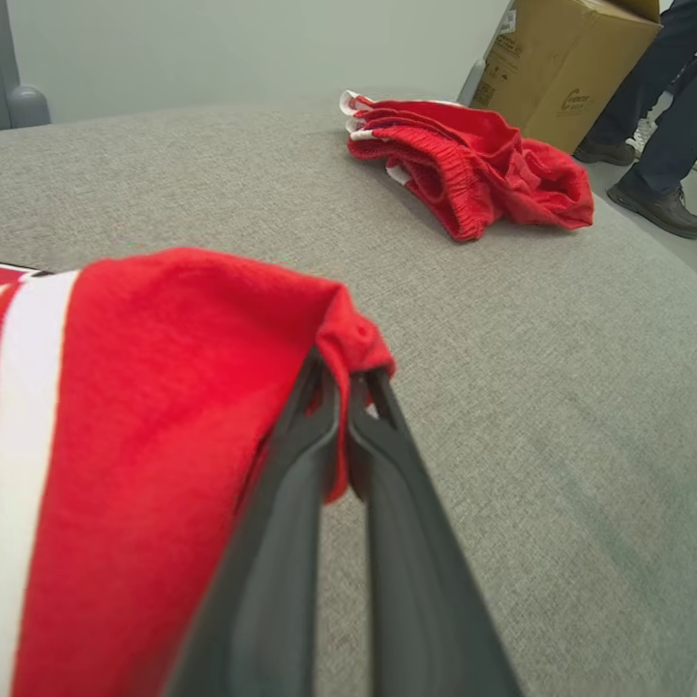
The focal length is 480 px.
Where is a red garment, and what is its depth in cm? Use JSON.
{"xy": [484, 172], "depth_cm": 28.4}
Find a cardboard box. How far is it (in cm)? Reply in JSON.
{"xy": [570, 45], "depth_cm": 88.6}
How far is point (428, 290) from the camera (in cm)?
26.6
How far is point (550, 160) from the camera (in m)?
0.313
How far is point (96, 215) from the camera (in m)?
0.223
